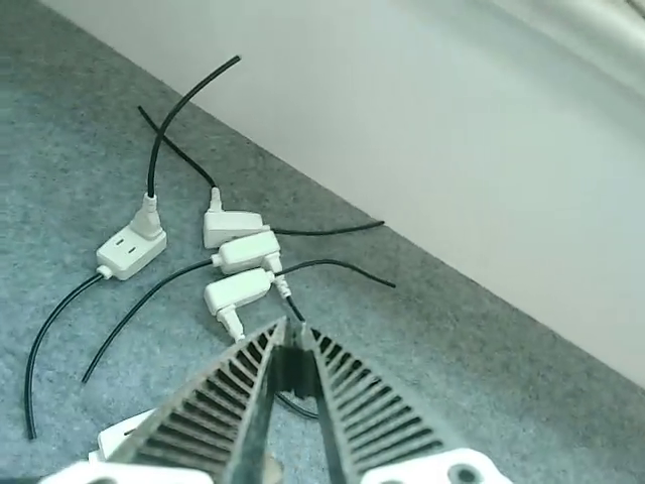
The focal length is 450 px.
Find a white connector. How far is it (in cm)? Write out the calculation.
Position in the image: (128, 251)
Edges: (106, 277), (158, 217)
Apparent size = sqrt((158 - 106)^2 + (277 - 217)^2) = 79 px
Real size: about 6.0 cm
Depth = focal length * real size / apparent size = 450 * 6.0 / 79 = 34.2 cm
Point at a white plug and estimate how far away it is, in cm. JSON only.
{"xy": [223, 226], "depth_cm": 38.3}
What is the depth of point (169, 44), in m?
0.462
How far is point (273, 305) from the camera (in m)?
0.387
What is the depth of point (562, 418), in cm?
41.2
